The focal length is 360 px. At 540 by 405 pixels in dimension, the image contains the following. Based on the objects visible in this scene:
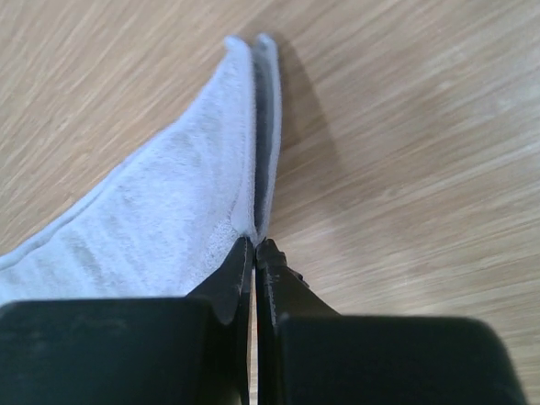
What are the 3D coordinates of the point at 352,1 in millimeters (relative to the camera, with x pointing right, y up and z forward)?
(41, 100, 179)

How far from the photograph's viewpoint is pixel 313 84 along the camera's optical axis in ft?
0.650

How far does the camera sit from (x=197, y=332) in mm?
37

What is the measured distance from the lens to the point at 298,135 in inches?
8.25

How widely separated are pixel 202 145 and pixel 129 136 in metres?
0.074

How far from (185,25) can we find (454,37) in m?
0.154

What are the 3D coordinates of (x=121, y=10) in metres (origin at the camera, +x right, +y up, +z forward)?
(-0.102, 0.132, 0.243)

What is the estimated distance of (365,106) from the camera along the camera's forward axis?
0.189 meters

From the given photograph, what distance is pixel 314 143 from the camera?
0.677 ft

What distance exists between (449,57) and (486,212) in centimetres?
7.6

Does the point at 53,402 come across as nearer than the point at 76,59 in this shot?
Yes

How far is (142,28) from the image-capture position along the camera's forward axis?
239 millimetres

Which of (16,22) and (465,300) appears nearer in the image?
(465,300)

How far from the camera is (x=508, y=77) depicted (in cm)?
15.9

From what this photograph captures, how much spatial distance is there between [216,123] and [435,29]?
0.127 m

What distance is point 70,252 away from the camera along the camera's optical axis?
0.327 m

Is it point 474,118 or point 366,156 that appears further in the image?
point 366,156

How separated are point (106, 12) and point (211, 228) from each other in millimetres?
169

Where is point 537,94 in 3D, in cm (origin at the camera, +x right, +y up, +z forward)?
(11.5, 4.7, 15.6)

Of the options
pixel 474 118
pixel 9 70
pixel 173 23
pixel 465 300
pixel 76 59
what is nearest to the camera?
pixel 474 118

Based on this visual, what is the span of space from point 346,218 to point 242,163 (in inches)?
2.70

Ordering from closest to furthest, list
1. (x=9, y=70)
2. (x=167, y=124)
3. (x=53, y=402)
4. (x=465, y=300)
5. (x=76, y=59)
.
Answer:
(x=53, y=402), (x=465, y=300), (x=167, y=124), (x=76, y=59), (x=9, y=70)

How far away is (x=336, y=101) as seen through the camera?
7.67 inches
